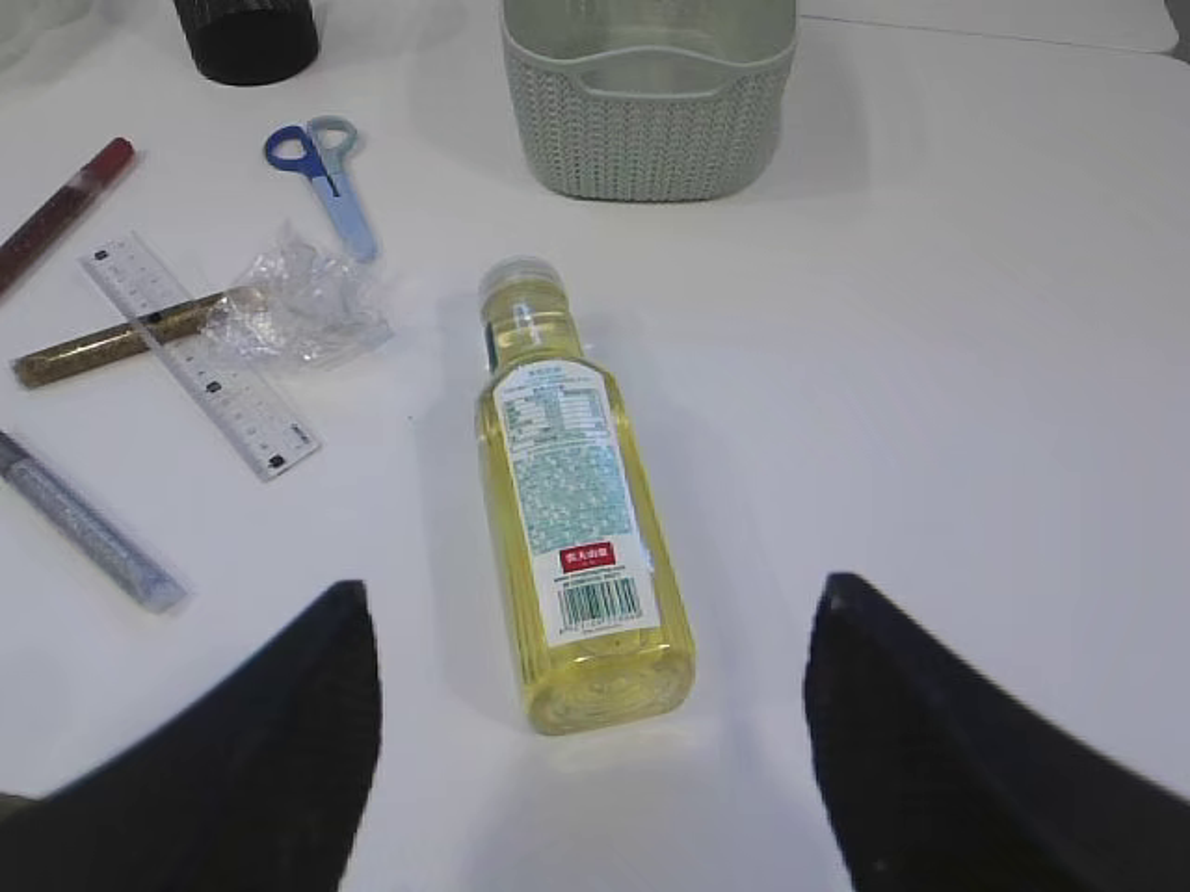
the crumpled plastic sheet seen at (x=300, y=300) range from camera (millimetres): 449
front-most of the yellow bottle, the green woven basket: yellow bottle
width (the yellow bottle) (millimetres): 60
